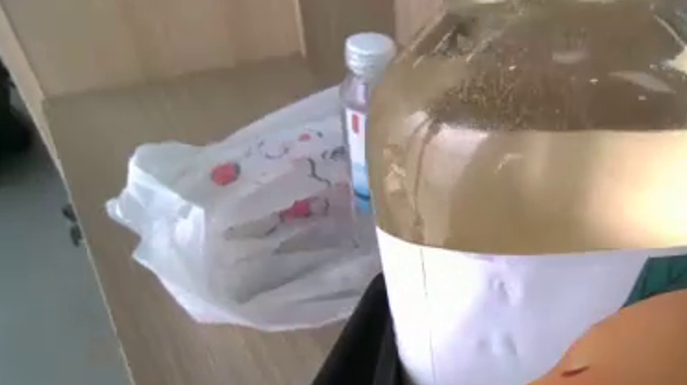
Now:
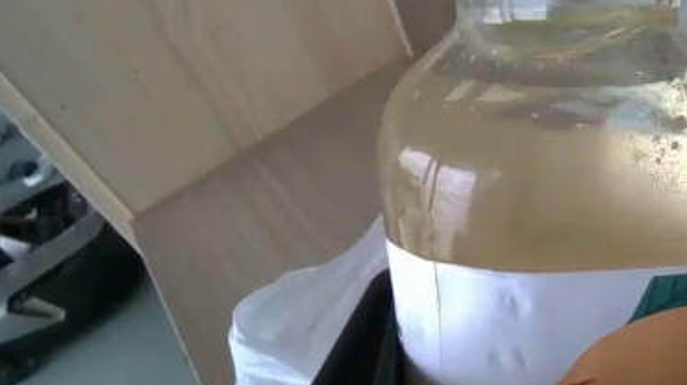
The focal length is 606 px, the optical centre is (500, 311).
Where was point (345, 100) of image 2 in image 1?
[243, 69]
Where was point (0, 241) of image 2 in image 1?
out of view
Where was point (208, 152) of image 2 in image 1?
[122, 70]
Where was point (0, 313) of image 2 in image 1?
out of view
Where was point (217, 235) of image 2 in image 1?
[114, 129]
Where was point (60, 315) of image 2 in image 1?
out of view
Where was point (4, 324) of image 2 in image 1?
out of view
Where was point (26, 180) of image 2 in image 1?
out of view
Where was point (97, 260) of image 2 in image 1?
out of view
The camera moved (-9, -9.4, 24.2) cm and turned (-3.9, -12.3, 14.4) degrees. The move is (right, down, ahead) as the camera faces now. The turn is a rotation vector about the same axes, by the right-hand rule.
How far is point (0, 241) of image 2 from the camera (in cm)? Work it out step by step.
Match in image 1: out of view, so can't triangulate
Depth ≈ 157.9 cm
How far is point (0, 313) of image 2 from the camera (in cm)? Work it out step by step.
Match in image 1: out of view, so can't triangulate
Depth ≈ 145.4 cm
